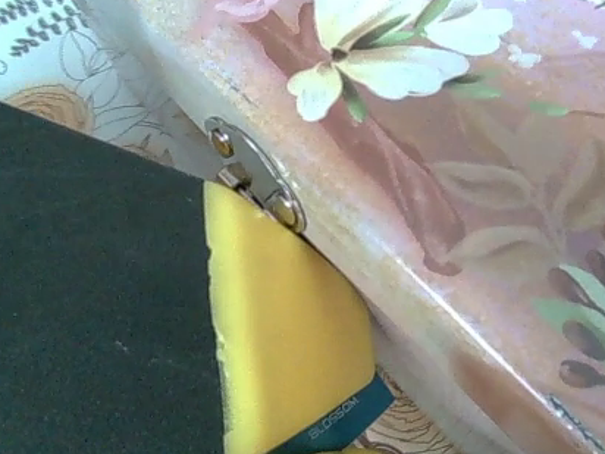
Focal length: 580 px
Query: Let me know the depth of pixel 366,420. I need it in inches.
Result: 3.7
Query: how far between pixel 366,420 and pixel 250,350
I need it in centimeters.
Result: 3.6
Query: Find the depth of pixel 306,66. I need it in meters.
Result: 0.079
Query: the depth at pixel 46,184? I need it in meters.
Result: 0.066
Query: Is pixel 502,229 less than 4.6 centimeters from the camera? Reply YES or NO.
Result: NO.
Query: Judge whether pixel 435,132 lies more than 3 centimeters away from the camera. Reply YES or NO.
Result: YES.
